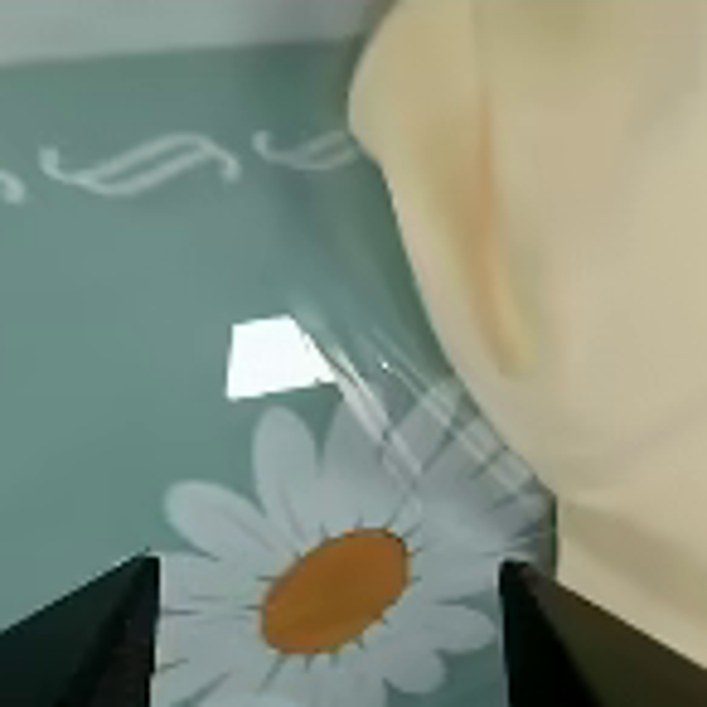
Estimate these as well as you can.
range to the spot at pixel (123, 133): 18.5 cm
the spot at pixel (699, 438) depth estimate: 29.7 cm
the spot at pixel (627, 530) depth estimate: 30.4 cm
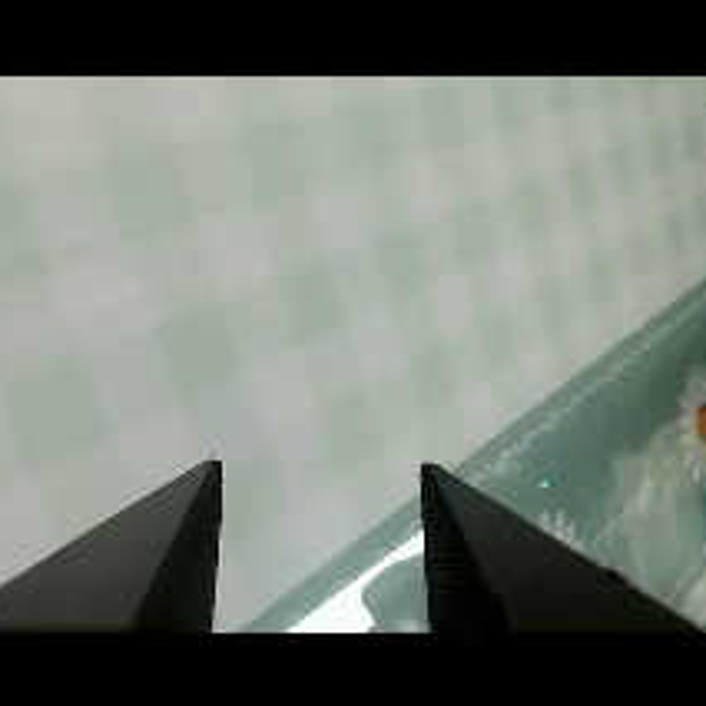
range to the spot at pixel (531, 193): 59.0 cm
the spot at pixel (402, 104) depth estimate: 49.2 cm
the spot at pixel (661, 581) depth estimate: 71.1 cm
